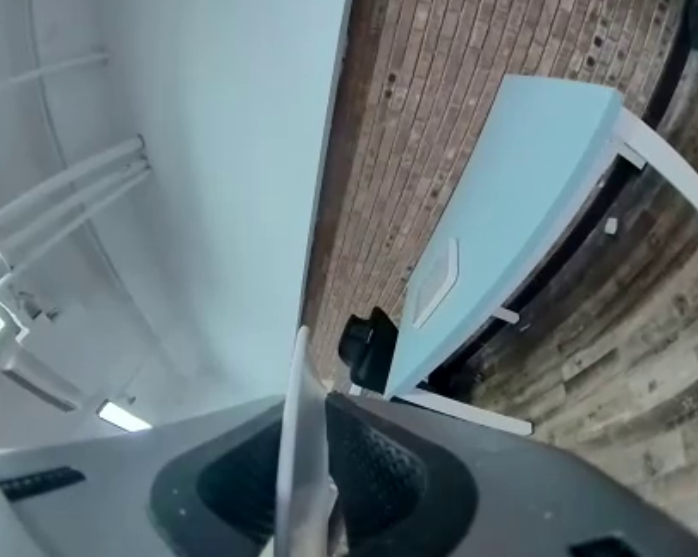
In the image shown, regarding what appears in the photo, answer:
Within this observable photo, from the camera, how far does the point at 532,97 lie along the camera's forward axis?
1.911 feet

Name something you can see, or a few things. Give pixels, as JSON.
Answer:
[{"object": "plate", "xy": [300, 442]}]

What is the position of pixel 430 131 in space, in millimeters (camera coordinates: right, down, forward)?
(393, -679, 1104)

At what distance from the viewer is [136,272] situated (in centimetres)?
217.1

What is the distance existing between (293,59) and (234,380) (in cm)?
463.6

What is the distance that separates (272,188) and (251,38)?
2.558 ft

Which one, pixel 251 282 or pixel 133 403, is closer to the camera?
pixel 251 282

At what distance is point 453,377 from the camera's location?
2.170 metres

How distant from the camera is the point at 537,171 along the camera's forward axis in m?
0.505

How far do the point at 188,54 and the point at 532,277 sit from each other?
2312mm

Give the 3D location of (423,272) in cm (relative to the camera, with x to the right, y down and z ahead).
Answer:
(39.1, -3.1, 134.6)

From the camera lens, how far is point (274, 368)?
3196mm

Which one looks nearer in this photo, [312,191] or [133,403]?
[312,191]

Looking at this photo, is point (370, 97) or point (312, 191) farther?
point (312, 191)

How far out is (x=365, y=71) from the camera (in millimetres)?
996

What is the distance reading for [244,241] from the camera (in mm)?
1764

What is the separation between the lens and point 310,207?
141.5 cm

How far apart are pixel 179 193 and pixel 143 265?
1.198 m
